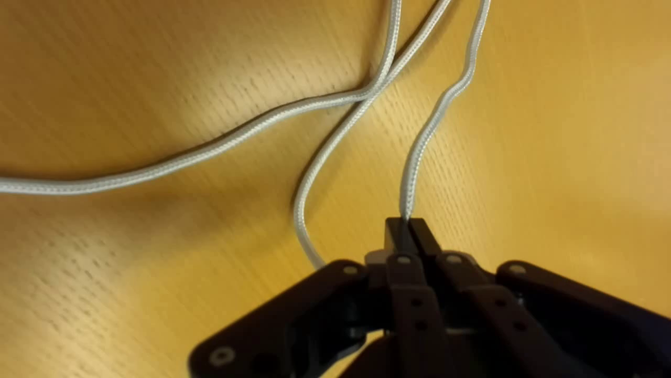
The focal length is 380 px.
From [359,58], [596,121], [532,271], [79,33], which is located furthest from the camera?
[596,121]

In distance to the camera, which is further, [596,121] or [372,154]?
[596,121]

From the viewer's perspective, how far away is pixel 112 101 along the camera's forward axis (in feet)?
0.549

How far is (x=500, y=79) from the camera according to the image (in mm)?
285

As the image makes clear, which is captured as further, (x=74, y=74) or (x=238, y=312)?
(x=238, y=312)

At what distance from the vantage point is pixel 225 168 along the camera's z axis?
0.200 meters

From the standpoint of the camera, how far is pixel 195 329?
21.6 cm

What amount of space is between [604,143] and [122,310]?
42.7 centimetres

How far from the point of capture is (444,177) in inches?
11.12

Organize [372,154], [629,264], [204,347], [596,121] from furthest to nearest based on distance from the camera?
[629,264], [596,121], [372,154], [204,347]

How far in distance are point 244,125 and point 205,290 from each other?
93mm

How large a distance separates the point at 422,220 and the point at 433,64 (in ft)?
0.430

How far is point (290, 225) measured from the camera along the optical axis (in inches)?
8.96

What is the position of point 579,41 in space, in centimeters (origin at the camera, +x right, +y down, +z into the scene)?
(20.0, -12.4, 31.9)

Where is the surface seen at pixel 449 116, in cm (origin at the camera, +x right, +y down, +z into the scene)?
(7.8, -5.2, 26.9)

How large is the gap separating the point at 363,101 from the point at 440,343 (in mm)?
169

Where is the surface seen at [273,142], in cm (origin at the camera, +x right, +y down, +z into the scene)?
(-3.5, -2.7, 20.9)

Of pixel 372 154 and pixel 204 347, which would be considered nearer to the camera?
pixel 204 347

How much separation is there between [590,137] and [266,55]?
32.3cm

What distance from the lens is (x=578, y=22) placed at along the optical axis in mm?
313

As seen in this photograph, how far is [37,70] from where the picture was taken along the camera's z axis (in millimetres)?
152

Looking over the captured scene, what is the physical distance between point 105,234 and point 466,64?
0.239 meters

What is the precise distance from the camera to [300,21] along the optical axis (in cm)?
19.9
